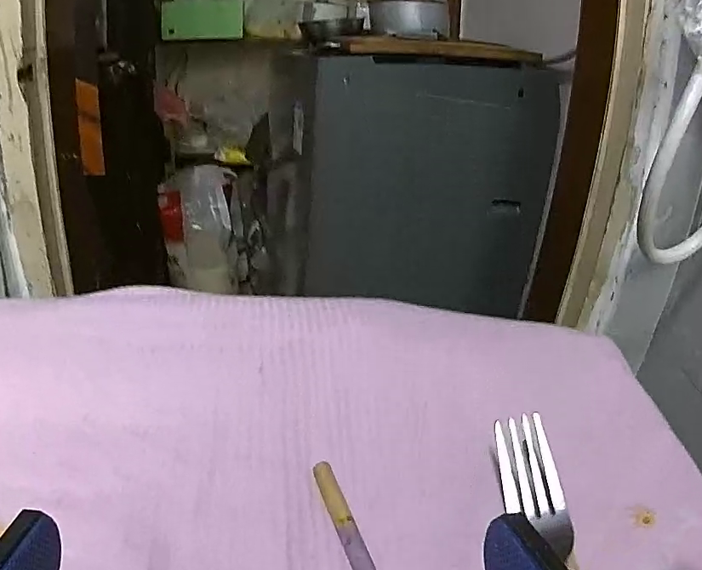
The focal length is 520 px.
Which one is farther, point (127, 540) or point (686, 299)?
point (686, 299)

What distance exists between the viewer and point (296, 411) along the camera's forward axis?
0.716 ft

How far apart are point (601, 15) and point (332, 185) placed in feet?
1.736

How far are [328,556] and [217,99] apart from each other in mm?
1756

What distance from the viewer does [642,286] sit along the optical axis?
25.78 inches

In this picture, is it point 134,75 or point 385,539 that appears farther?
point 134,75

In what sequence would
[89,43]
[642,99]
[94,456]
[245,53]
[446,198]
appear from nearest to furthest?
1. [94,456]
2. [642,99]
3. [446,198]
4. [89,43]
5. [245,53]

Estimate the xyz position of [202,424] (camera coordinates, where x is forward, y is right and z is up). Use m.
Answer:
(0.203, -0.061, -0.057)

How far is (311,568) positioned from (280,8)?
177.8 centimetres

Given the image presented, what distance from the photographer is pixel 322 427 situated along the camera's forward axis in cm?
21.2

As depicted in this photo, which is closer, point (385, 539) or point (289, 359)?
point (385, 539)

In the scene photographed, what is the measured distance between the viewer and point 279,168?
1.198 metres

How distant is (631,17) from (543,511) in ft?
2.024

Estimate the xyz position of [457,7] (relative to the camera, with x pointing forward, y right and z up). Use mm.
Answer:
(1456, 356, 875)

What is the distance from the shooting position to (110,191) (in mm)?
1255

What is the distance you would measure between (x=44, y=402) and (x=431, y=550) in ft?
0.567

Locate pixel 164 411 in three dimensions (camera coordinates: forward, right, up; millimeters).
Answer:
(206, -78, -52)

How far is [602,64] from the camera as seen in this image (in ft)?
1.949

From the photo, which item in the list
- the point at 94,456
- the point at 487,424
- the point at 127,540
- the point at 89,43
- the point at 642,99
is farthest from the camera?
the point at 89,43

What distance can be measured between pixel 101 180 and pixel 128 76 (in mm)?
290

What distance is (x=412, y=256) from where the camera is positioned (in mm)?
1005

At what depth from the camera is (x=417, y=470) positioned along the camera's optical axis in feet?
0.654

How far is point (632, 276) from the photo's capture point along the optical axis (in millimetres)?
650
